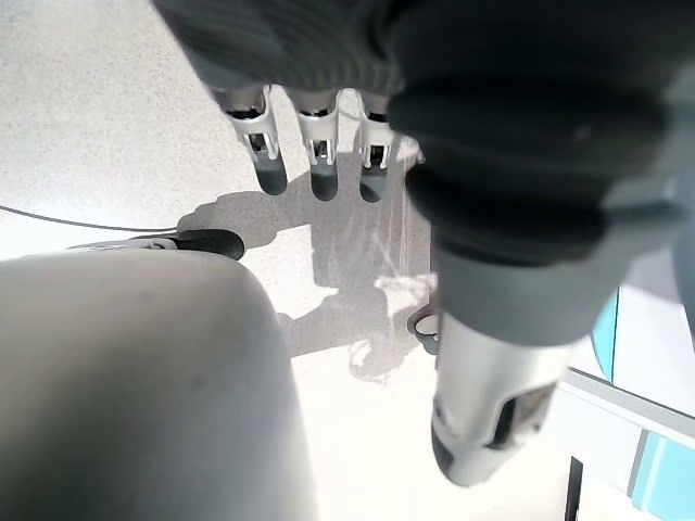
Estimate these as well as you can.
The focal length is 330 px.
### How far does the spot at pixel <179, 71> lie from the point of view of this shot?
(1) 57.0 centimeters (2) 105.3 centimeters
1

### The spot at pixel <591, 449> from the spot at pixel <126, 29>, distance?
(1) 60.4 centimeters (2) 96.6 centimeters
2

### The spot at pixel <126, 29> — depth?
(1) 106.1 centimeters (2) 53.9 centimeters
2

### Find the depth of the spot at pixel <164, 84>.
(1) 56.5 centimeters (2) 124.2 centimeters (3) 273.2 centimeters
1

